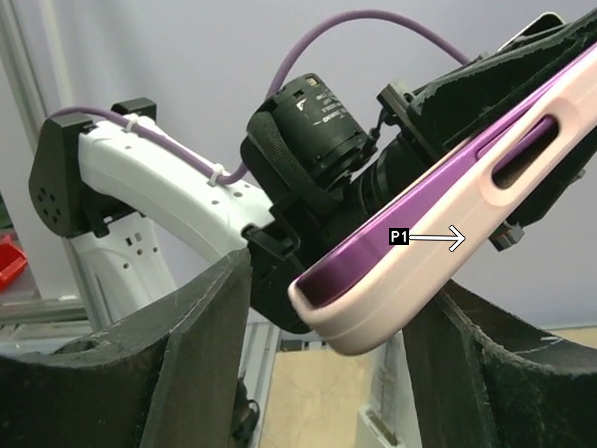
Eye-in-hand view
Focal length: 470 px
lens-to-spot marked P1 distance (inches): 3.5
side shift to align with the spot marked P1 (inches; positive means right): +1.1
